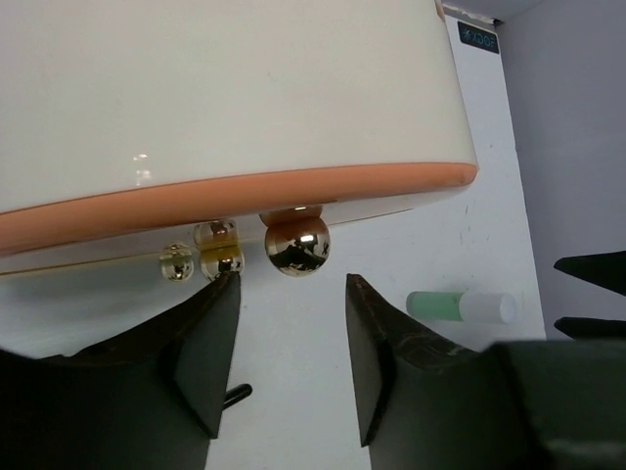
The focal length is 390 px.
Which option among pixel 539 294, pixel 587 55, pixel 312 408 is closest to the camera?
pixel 312 408

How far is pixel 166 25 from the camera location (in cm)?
7.6

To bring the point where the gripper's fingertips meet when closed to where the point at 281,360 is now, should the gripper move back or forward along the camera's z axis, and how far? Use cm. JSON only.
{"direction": "forward", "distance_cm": 20.8}

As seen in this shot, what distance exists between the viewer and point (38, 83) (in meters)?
0.07

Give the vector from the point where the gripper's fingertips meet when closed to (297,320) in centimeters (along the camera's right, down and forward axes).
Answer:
(-0.2, 6.2, 22.2)

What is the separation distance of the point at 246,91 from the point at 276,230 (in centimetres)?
6.6

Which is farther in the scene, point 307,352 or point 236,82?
point 307,352

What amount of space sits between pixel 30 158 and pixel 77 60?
21 millimetres

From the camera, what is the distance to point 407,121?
11.2 cm

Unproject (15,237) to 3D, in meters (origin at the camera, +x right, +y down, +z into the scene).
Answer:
(-0.060, 0.000, 0.079)

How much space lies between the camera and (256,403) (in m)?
0.34

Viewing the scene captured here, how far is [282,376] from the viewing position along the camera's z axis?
357 millimetres

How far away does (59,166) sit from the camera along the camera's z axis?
7.5 cm

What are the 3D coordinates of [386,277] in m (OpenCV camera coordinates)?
(0.093, 0.045, 0.442)

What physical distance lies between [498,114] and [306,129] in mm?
636

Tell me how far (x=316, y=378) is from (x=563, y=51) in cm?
63.7

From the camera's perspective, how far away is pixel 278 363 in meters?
0.36

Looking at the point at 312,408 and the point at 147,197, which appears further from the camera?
the point at 312,408

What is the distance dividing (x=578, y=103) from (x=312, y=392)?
60.1 centimetres

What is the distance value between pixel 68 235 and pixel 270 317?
28.4 cm

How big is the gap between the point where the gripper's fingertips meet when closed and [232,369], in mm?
214

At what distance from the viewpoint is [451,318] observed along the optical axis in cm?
40.9

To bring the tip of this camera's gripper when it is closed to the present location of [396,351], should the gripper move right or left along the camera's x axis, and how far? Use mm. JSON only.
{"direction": "right", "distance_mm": 23}

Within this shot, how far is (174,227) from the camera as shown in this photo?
0.315ft

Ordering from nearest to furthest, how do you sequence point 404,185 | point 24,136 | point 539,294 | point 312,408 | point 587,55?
point 24,136 < point 404,185 < point 312,408 < point 587,55 < point 539,294

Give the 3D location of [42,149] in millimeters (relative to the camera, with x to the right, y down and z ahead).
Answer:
(-51, -17, 74)

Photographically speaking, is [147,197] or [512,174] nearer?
[147,197]
